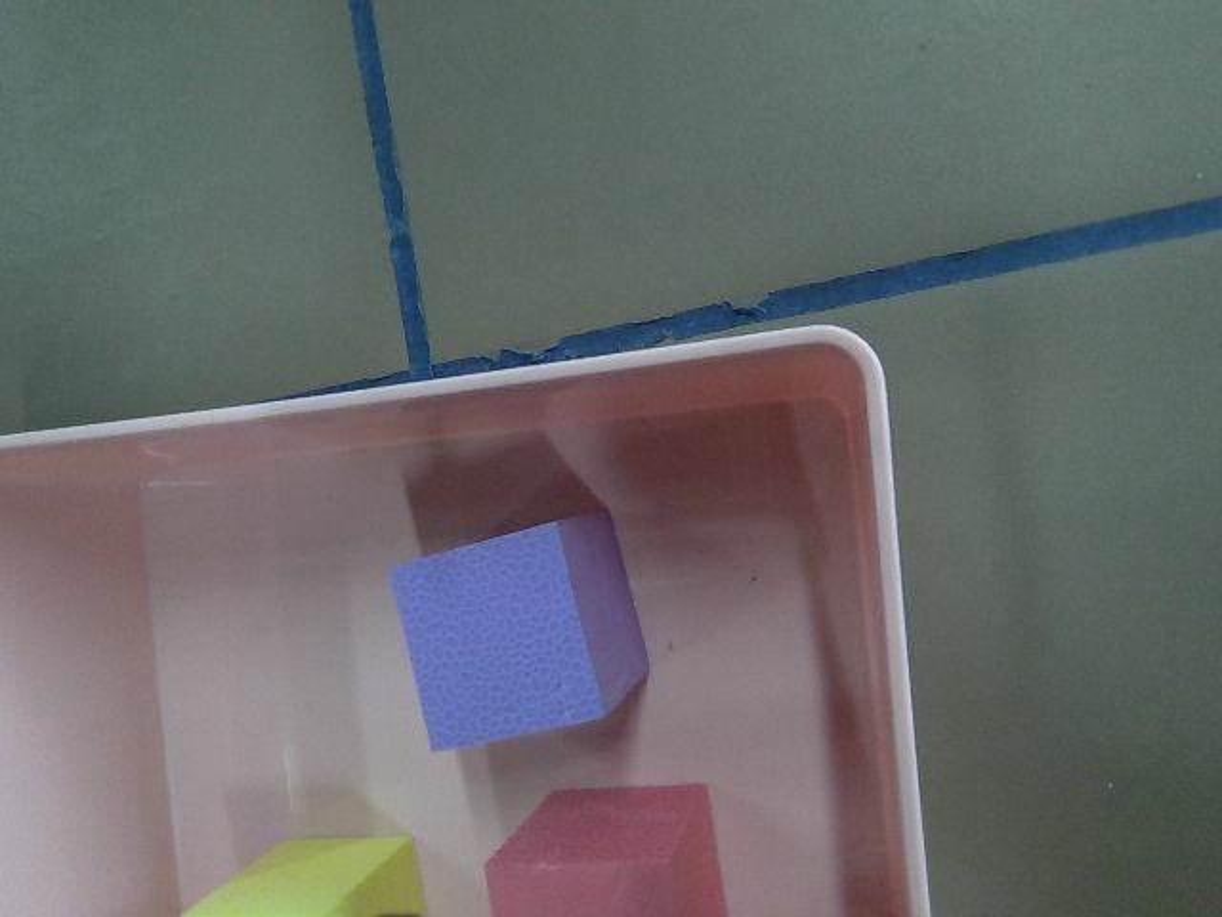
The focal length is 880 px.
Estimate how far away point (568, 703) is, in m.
0.27
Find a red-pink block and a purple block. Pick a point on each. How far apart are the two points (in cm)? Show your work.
Red-pink block: pixel (631, 851), depth ≈ 27.4 cm
Purple block: pixel (520, 621), depth ≈ 27.5 cm
Difference in the image plane ≈ 7.9 cm
Depth difference = 27.5 - 27.4 = 0.1 cm
Distance = √(difference in the image plane² + depth difference²) = √(7.9² + 0.1²) = 7.9 cm
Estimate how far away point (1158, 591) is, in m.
0.28
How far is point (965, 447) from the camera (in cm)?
29.5
